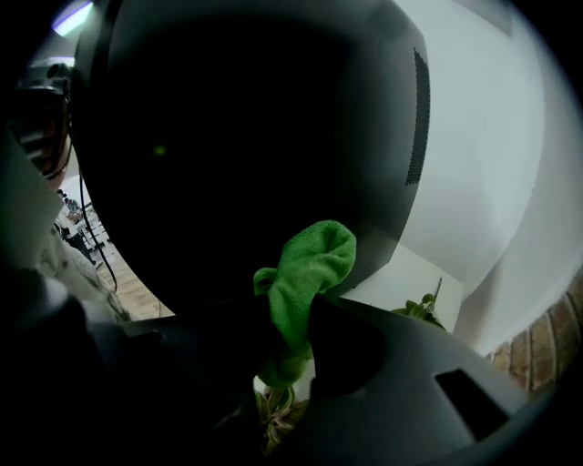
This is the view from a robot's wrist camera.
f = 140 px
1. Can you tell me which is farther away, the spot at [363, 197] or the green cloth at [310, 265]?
The spot at [363, 197].
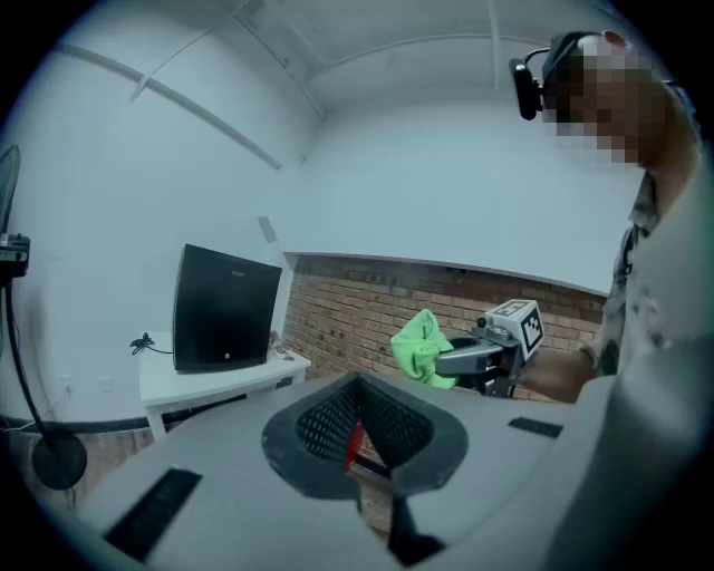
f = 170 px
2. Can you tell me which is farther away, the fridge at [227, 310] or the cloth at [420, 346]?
The fridge.
